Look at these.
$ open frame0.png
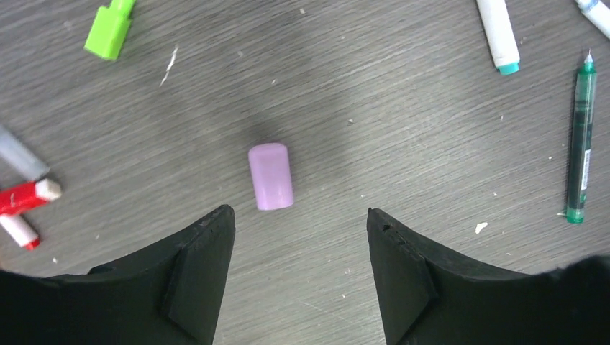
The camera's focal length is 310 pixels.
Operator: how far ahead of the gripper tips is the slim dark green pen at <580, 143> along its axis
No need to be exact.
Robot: About 7 cm.
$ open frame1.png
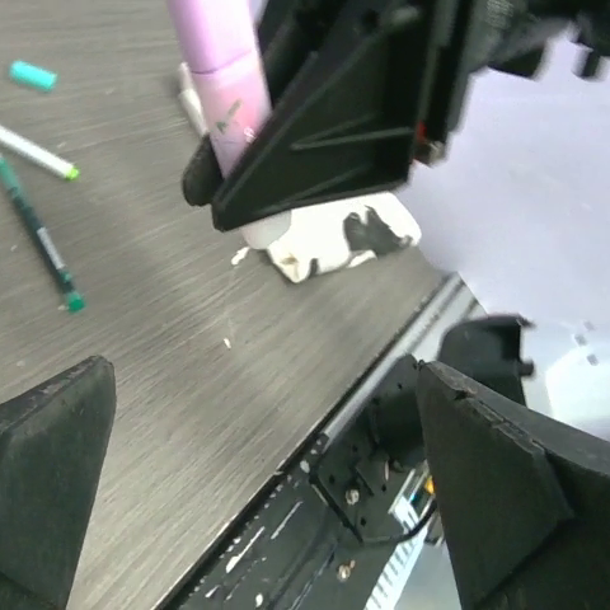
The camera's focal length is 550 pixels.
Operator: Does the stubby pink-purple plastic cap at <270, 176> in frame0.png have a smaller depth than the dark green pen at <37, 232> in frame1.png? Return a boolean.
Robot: True
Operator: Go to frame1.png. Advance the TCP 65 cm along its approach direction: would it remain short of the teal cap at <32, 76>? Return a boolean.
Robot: False
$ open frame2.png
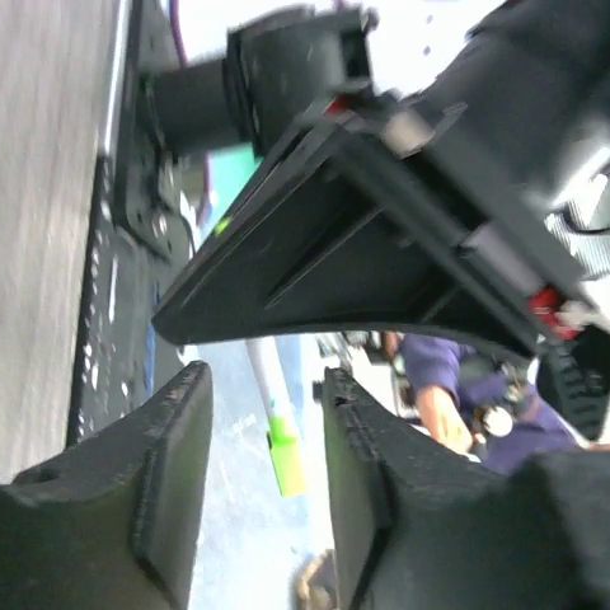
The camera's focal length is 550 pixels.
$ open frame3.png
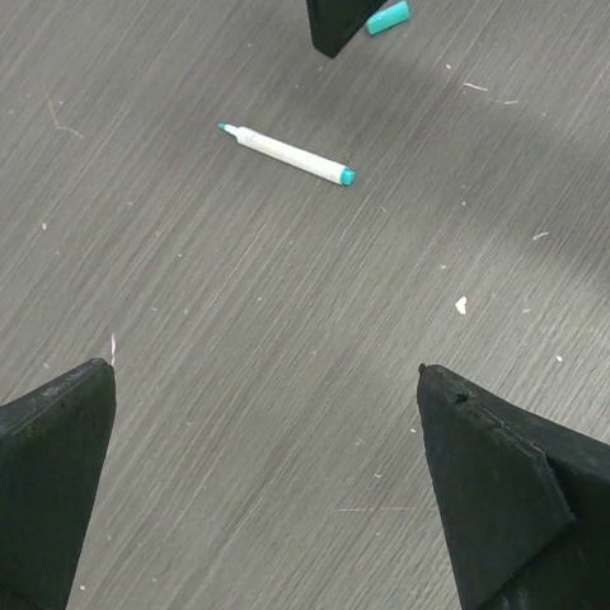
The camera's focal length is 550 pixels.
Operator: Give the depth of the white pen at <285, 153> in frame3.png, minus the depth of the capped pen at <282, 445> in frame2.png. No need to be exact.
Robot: 19 cm.
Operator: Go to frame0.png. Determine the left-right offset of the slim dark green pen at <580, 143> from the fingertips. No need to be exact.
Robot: 19 cm right.
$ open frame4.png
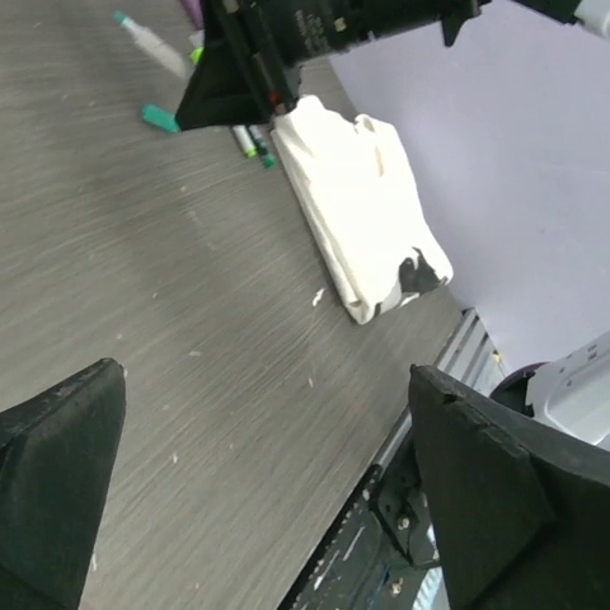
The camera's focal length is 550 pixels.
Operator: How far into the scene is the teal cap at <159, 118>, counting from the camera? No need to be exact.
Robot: About 44 cm.
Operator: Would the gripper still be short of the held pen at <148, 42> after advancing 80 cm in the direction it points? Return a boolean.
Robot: False
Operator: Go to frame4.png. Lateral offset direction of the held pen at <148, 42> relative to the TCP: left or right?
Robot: Left.
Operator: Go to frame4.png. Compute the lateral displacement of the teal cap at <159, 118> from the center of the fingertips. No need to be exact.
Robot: 9 cm left.
